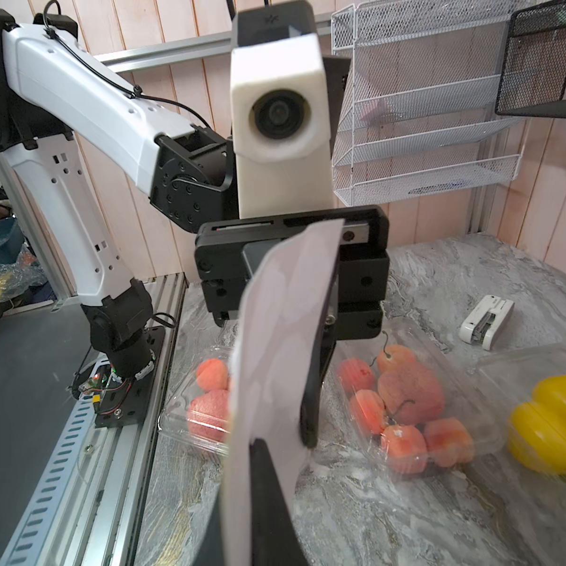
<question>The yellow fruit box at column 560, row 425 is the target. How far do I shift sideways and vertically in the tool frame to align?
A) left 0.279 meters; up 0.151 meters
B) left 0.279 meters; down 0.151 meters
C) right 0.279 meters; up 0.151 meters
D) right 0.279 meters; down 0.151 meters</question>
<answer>D</answer>
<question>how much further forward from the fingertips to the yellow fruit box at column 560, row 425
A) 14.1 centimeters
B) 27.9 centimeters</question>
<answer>A</answer>
